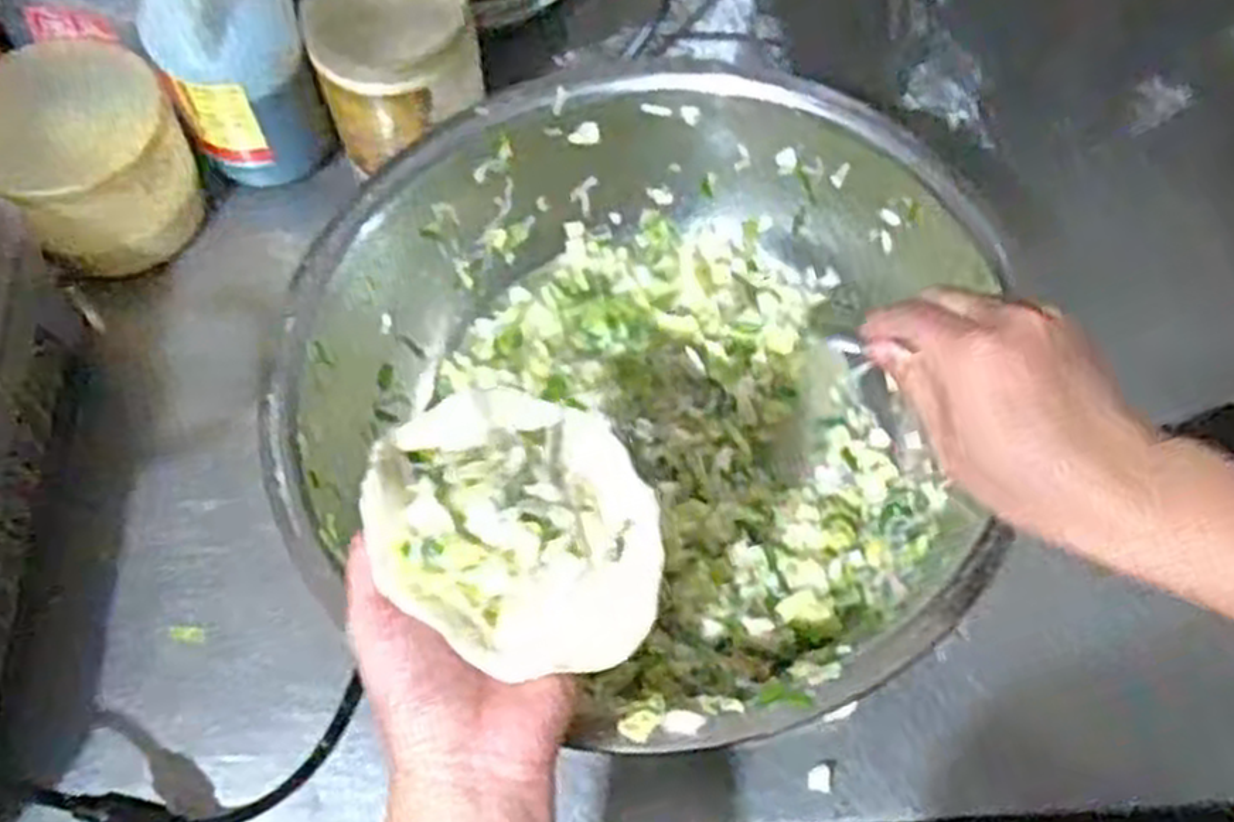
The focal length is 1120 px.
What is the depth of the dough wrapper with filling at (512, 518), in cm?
43.8
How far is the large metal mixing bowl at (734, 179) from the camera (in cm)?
60.4
